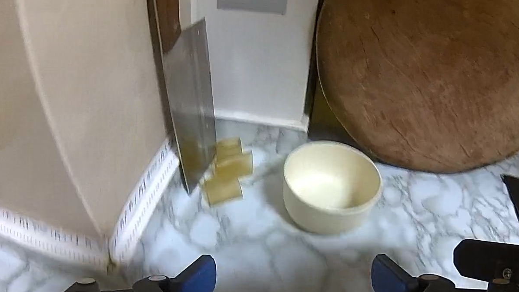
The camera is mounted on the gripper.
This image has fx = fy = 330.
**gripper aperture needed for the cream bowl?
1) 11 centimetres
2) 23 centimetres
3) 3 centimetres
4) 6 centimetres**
1

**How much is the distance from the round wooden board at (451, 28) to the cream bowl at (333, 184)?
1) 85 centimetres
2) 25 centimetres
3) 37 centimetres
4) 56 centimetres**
2

